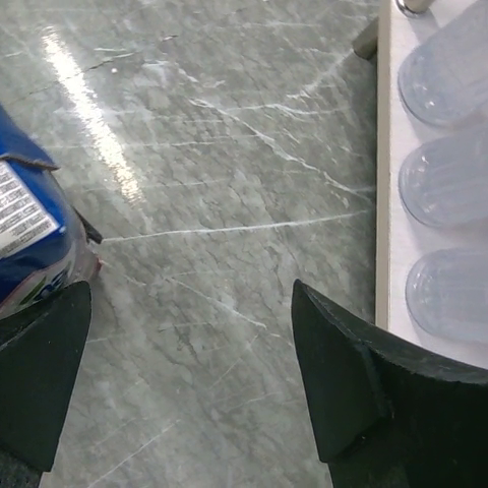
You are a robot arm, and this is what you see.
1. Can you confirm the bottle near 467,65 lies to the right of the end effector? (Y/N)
Y.
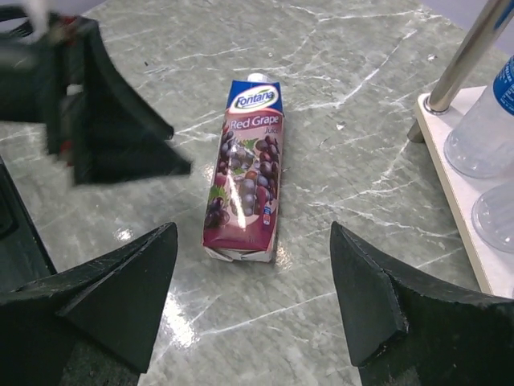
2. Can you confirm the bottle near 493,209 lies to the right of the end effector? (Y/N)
Y.
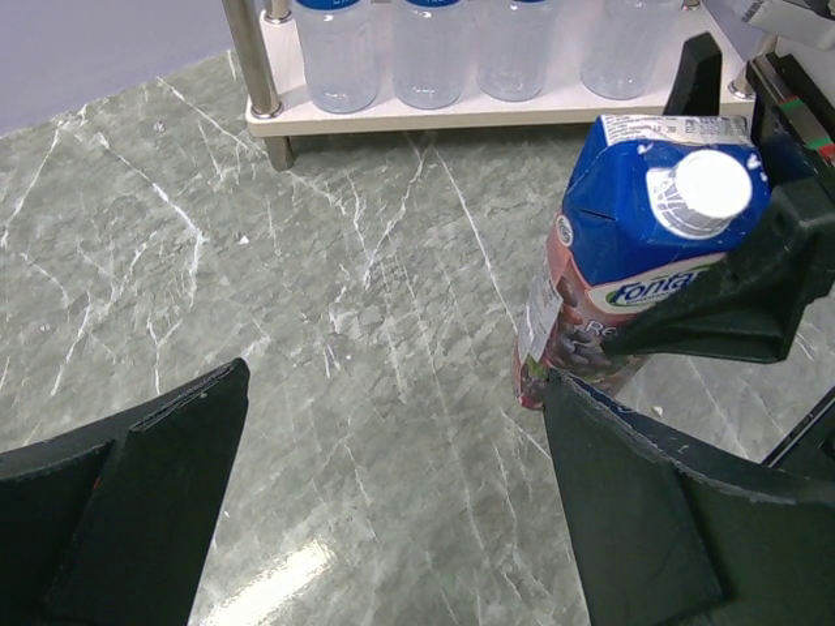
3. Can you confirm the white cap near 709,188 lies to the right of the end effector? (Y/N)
Y.
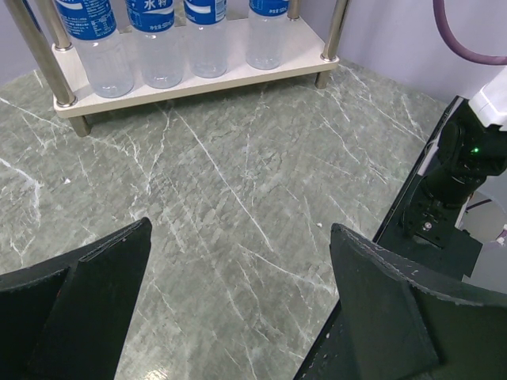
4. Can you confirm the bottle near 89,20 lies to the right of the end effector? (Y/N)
N.
